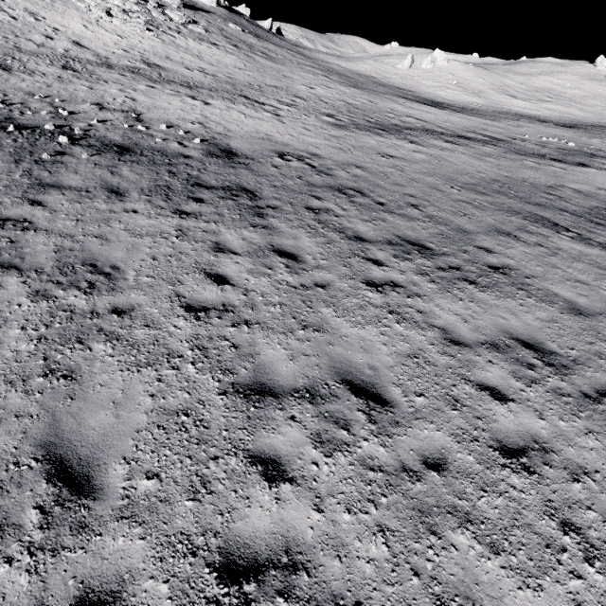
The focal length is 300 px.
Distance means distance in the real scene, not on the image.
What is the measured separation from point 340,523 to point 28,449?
155 inches

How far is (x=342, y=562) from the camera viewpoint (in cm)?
334

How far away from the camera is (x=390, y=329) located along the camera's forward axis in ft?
20.5

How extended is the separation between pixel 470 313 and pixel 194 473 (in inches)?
252

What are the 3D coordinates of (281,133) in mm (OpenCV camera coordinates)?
(-1211, -9659, 17219)

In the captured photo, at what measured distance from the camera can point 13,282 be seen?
5.83 meters

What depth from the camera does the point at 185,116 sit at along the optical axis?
16.9 metres

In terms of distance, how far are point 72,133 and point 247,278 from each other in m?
11.8

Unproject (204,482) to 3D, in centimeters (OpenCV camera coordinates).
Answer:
(-121, 222, 374)

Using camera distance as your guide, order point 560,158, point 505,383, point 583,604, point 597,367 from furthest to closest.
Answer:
point 560,158 → point 597,367 → point 505,383 → point 583,604

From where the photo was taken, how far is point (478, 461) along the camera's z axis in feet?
14.4

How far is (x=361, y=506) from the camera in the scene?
3779mm

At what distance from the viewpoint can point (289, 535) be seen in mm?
3461

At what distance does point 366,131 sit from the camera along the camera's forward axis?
20.4m

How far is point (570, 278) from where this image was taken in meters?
8.88

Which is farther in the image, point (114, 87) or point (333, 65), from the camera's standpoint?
point (333, 65)

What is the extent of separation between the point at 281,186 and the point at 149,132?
7774mm

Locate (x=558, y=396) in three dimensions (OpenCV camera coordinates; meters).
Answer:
(4.64, 1.70, 5.51)

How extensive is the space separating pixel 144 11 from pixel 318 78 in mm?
21381

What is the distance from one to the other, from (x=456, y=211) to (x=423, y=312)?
693 centimetres

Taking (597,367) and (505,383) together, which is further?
(597,367)

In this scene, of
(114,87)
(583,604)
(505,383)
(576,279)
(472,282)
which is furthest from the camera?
(114,87)
